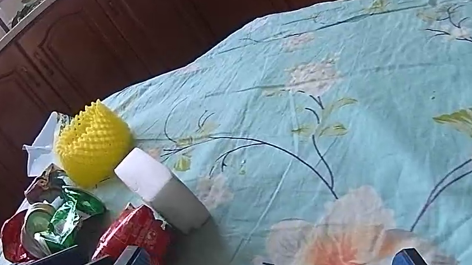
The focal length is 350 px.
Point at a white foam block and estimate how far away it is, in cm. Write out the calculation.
Pixel: (144, 175)
Edges: (150, 206), (176, 176)
Size in the image = √((176 − 150)² + (206 − 176)²) = 40 px
Actual size ≈ 2.7 cm
Distance from the camera = focal length × actual size / size in the image = 350 × 2.7 / 40 = 23.6 cm
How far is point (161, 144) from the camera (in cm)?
37.3
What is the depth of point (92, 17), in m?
1.14
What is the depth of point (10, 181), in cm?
105.4
